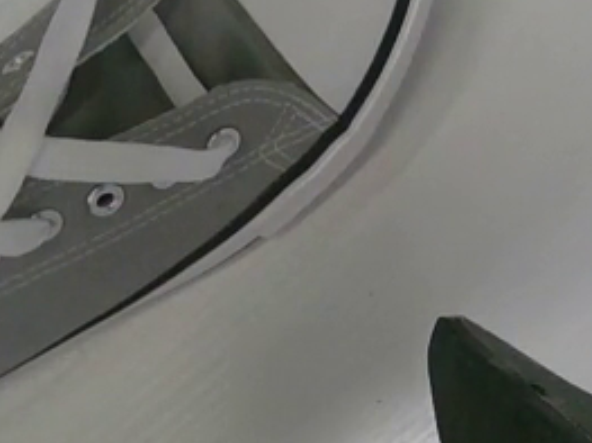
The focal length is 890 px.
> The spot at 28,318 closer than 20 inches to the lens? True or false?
True
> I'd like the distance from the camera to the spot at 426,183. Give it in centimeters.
26.8 centimeters
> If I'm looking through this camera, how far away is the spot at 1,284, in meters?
0.207 meters
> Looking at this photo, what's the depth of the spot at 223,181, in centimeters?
22.3 centimeters
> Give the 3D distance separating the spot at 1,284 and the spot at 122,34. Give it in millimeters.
68 millimeters
